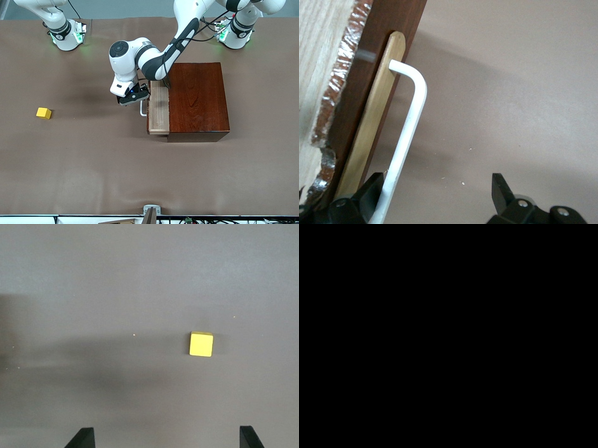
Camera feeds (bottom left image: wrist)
Would you need to slide right to line up with the yellow block located at [201, 344]? Answer yes or no. Answer: yes
How far does the camera sit from the yellow block located at [201, 344]? A rough figure will do. Answer: 56cm
